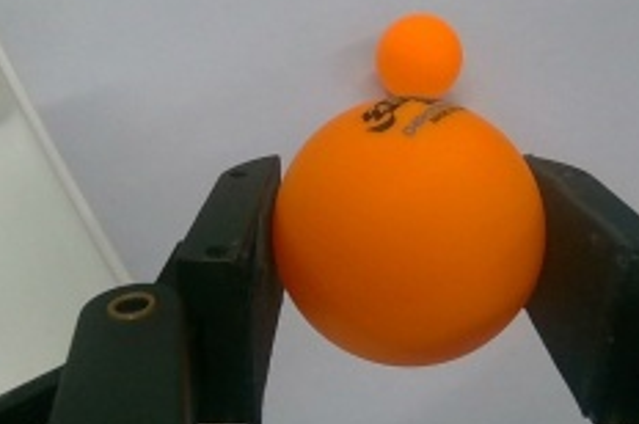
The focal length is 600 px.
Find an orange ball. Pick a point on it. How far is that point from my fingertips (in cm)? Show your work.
Where the fingertips would meet: at (392, 209), depth ≈ 11.2 cm
Orange ball: at (417, 53), depth ≈ 26.6 cm
Ahead = object depth - fingertip depth = 26.6 - 11.2 = 15.4 cm
Right of the fingertips ≈ 2.5 cm
Down from the fingertips ≈ -6.7 cm
Total distance = √(ahead² + right² + down²) = √(15.4² + 2.5² + (-6.7)²) = 17.0 cm
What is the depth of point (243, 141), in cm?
27.4
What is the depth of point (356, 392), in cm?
22.1
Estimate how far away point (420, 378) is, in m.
0.23
